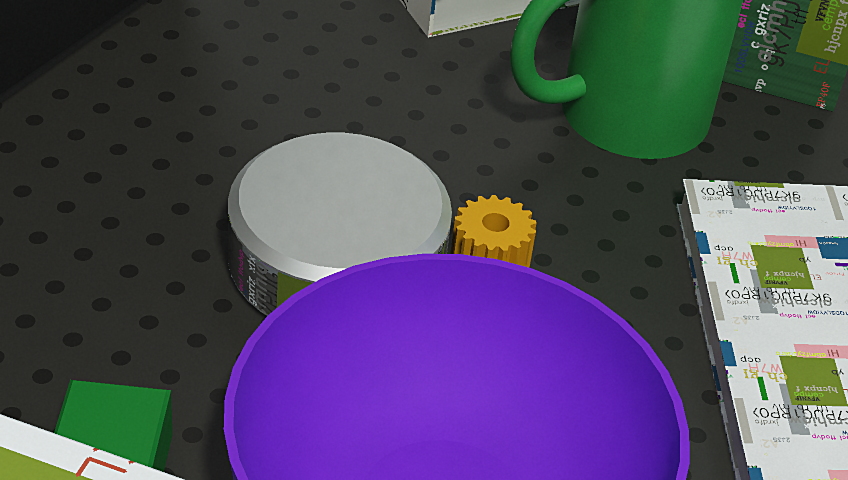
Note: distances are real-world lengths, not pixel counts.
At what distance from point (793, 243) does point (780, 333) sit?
0.05 meters

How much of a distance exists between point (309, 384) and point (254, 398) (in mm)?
30

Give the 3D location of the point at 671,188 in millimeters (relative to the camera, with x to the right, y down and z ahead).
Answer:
(105, -22, 680)

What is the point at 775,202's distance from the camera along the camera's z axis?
25.82 inches

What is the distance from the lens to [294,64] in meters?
0.72

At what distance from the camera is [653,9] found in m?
0.64

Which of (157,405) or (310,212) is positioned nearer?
(157,405)

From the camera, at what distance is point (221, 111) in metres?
0.69

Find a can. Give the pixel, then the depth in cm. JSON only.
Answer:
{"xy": [329, 212], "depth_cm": 59.9}

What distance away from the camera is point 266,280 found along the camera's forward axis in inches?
23.15

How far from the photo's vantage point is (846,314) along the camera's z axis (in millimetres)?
611

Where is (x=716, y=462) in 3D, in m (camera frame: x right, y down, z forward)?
(0.104, 0.079, 0.572)

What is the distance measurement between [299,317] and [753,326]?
176 mm

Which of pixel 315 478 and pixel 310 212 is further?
pixel 310 212

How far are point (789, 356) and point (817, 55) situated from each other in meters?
0.18

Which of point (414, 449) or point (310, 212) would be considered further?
point (310, 212)

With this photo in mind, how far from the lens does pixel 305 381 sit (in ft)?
1.81

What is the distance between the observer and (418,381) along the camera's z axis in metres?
0.57
